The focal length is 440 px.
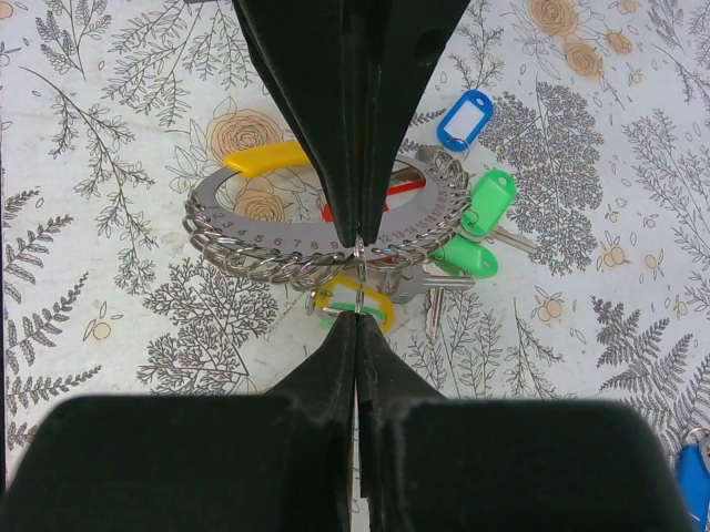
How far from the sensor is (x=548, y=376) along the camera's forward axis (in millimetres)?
235

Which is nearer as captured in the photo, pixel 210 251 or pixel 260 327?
pixel 210 251

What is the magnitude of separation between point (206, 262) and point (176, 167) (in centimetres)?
5.2

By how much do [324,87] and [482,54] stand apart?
22.1cm

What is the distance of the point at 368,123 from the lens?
0.379 ft

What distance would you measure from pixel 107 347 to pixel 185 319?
35 mm

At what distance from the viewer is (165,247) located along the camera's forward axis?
0.208m

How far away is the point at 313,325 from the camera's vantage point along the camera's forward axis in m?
0.214

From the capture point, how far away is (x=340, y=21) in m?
0.087

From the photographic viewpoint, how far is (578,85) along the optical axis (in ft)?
0.954

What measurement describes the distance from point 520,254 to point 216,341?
0.172 metres

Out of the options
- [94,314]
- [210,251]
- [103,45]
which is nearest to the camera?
[210,251]

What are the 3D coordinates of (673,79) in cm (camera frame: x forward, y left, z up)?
(31.2, -22.9, 14.0)

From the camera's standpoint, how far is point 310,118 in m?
0.108

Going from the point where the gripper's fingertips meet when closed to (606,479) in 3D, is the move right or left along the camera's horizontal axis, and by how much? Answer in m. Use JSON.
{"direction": "right", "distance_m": 0.018}

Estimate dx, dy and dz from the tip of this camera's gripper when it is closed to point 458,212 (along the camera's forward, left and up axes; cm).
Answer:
(5.3, -4.7, 4.6)

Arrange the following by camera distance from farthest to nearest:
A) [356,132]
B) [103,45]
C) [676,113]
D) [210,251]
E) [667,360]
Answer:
[676,113] > [667,360] > [103,45] > [210,251] > [356,132]

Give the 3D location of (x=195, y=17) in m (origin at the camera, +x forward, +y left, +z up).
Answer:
(0.241, 0.091, 0.142)

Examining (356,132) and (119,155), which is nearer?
(356,132)

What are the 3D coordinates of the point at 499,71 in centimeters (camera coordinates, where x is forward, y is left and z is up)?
(27.9, -9.1, 12.9)

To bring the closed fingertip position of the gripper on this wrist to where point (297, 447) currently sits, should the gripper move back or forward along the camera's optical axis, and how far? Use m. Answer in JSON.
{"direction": "back", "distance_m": 0.111}

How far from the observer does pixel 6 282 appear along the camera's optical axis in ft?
0.621

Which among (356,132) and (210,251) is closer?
(356,132)

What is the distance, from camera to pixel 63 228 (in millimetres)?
199

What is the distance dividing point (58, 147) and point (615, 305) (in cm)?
31.1

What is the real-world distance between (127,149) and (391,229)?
5.49 inches

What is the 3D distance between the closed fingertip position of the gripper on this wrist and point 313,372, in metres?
0.057
